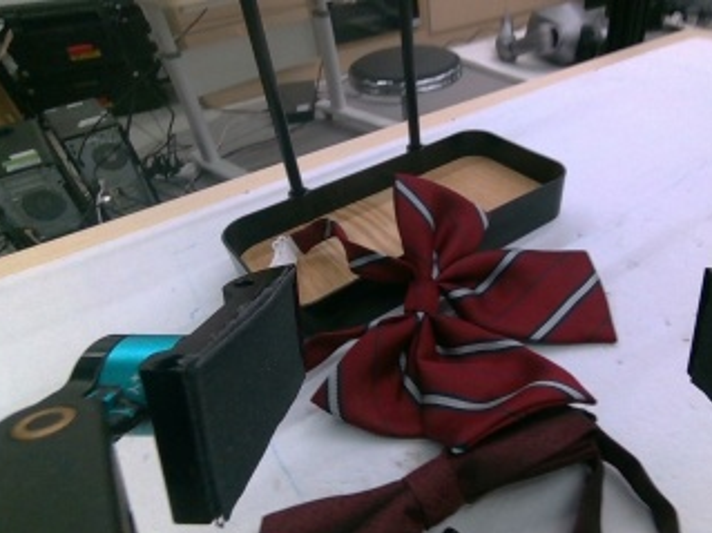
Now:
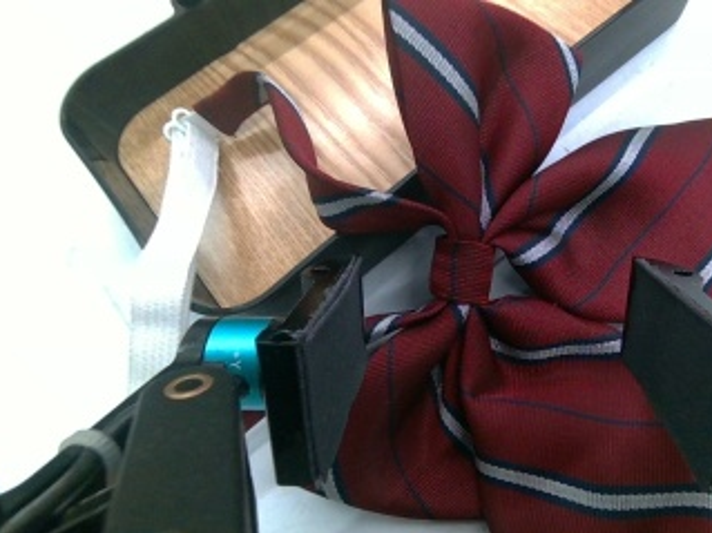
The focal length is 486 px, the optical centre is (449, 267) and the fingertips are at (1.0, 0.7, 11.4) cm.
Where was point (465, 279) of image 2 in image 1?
[422, 299]
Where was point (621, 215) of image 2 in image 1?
[509, 282]
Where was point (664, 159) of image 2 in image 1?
[531, 260]
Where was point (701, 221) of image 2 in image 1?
[554, 291]
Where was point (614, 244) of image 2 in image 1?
[506, 297]
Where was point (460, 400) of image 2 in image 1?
[415, 362]
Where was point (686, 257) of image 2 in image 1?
[545, 306]
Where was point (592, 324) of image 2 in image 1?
[493, 333]
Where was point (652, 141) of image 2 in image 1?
[525, 252]
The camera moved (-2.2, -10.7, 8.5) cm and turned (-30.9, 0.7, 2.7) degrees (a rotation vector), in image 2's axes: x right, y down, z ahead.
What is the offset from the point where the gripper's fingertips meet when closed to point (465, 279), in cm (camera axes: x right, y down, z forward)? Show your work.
Same point in image 1: (422, 299)
Lens distortion: small
Without the rotation = (422, 299) rotated by (30.9, -0.7, -2.7) degrees = (407, 20)
Shift in y = 20 - 279 = -259 px
Pixels from centre = 20 - 267 = -247 px
Depth = (focal length × move down - pixels from centre × move ahead) / shift = (486 × (-10.7) - (-247) × 8.5) / (-259) = (-5200.2 - (-2099.5)) / (-259) = -3100.7 / (-259) = 12.0 cm
Right of the camera = (x - centre x) × depth / focal length = (465 - 449) × 12.0 / 486 = 0.4 cm
Down from the camera = (y - centre y) × depth / focal length = (279 - 267) × 12.0 / 486 = 0.3 cm
From the fingertips = (right, down, depth) - fingertips = (0.4, 0.3, 12.0) - (1.0, 0.7, 11.4) = (-0.6, -0.4, 0.6) cm
If I closed now, would that point be between the fingertips? maybe
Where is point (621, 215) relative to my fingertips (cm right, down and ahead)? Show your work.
Same point in image 1: (509, 282)
Lens distortion: small
Without the rotation = (509, 282) rotated by (30.9, -0.7, -2.7) degrees = (505, -7)
Shift in y = -7 - 215 = -222 px
Pixels from centre = -7 - 267 = -274 px
Depth = (focal length × move down - pixels from centre × move ahead) / shift = (486 × (-10.7) - (-274) × 8.5) / (-222) = (-5200.2 - (-2329)) / (-222) = -2871.2 / (-222) = 12.9 cm
Right of the camera = (x - centre x) × depth / focal length = (621 - 449) × 12.9 / 486 = 4.6 cm
Down from the camera = (y - centre y) × depth / focal length = (215 - 267) × 12.9 / 486 = -1.4 cm
From the fingertips = (right, down, depth) - fingertips = (4.6, -1.4, 12.9) - (1.0, 0.7, 11.4) = (3.6, -2.1, 1.5) cm
If I closed now, would that point be between the fingertips? no
